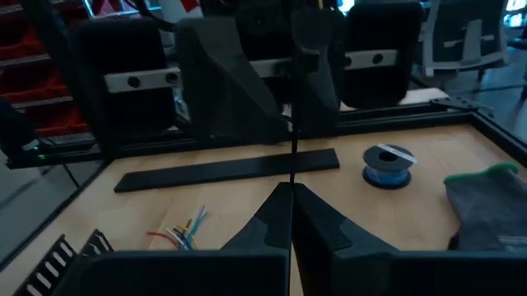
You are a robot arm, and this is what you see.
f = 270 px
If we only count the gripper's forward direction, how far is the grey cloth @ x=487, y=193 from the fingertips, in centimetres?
around 17.8 centimetres
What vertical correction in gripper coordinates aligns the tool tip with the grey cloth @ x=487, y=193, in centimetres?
10.2 centimetres down
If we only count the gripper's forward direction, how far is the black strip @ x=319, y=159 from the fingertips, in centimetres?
around 32.7 centimetres
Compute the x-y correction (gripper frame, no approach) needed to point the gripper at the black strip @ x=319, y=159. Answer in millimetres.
81 millimetres right, 122 millimetres down
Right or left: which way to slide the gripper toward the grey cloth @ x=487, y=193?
right
